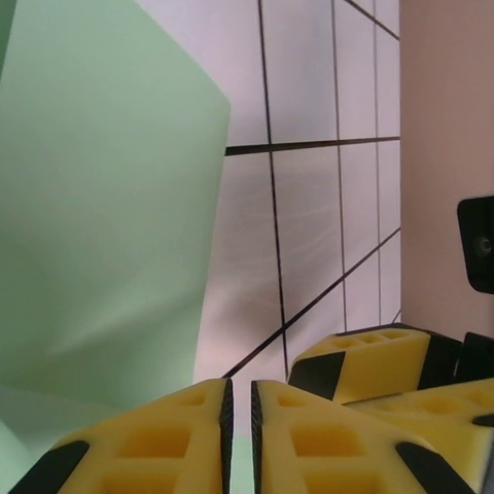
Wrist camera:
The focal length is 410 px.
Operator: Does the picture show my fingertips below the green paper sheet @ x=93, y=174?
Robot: yes
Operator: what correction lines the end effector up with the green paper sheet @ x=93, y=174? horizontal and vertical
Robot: left by 0.045 meters, up by 0.038 meters
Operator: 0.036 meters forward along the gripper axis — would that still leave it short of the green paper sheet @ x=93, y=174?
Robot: yes
